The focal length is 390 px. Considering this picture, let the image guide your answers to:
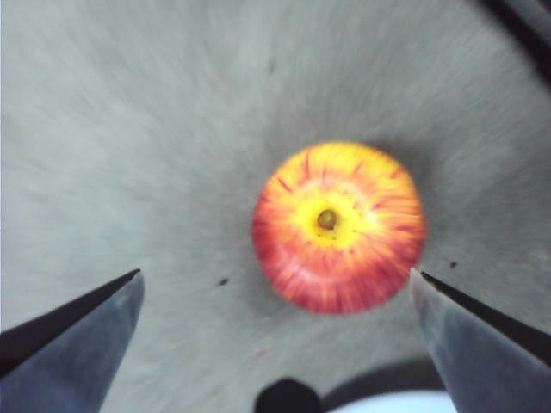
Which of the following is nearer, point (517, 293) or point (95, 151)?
point (517, 293)

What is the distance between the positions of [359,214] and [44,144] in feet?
0.615

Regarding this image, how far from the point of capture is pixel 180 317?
21.1 cm

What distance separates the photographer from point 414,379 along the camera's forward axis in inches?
7.85

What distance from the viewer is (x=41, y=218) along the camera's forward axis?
8.69 inches

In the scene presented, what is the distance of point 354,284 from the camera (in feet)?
0.475

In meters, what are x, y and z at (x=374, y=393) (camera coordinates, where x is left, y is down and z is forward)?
(-0.048, 0.097, 0.201)

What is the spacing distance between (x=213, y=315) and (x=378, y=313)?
0.088 metres

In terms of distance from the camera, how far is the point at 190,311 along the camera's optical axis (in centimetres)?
21.1

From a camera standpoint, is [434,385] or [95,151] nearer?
[434,385]

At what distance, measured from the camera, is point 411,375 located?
200 millimetres

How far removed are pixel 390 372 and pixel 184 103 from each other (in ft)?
0.595

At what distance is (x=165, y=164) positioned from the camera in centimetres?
21.7

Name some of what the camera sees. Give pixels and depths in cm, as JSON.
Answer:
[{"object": "red apple", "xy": [337, 225], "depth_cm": 14.3}]

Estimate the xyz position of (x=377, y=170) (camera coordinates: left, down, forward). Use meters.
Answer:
(-0.036, -0.013, 0.147)

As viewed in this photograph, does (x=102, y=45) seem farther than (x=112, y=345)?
Yes

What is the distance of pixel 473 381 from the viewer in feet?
0.329
